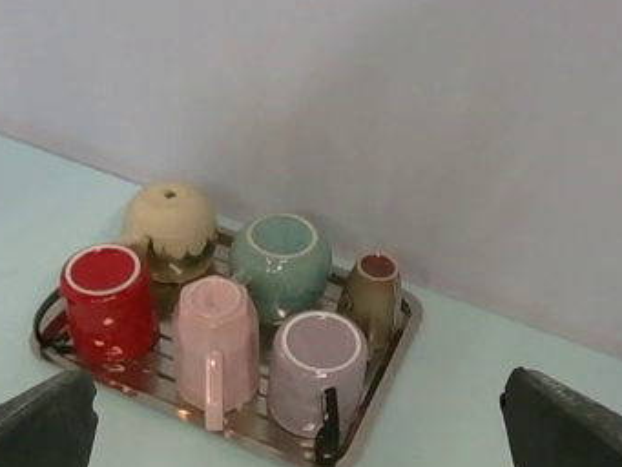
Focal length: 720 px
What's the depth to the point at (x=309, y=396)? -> 59.7 cm.
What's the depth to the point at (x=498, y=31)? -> 62.2 cm.
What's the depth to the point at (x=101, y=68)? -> 85.5 cm.
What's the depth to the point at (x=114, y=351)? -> 67.7 cm.
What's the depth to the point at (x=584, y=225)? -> 68.1 cm.
